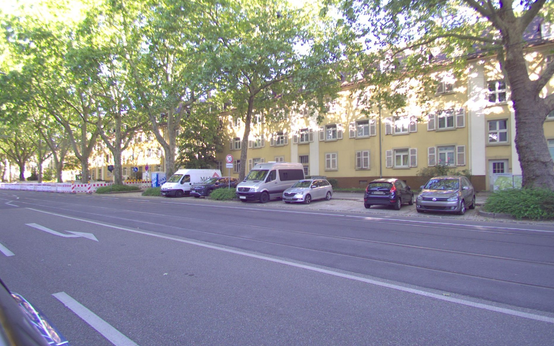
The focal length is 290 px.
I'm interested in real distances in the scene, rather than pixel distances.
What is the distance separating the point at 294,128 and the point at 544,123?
75.7ft

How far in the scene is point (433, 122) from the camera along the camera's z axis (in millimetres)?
24637

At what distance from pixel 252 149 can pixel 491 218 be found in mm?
28475

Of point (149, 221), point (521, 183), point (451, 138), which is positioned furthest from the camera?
point (451, 138)

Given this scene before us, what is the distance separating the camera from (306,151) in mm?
32029

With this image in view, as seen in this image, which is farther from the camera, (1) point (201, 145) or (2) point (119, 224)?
(1) point (201, 145)

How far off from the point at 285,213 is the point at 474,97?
64.4ft

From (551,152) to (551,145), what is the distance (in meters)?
0.33

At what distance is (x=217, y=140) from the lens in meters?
37.2

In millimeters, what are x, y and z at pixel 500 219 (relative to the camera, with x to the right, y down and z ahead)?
(8227, 1654, 10994)

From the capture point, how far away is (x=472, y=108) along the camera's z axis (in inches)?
899

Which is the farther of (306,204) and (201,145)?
(201,145)

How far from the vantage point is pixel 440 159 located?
24.6 m

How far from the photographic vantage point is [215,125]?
3108 cm

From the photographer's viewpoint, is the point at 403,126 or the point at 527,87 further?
the point at 403,126

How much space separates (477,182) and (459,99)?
6526 millimetres

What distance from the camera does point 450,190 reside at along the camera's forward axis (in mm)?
12348

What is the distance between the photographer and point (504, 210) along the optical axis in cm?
1128

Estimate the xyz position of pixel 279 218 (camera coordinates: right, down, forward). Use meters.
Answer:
(0.09, 1.58, 10.52)

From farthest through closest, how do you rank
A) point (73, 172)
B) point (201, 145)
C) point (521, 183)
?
point (73, 172)
point (201, 145)
point (521, 183)

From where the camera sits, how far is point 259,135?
3640cm

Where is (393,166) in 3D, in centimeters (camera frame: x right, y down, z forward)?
(1040, -56, 2655)

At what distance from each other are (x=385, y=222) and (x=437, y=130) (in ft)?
61.0
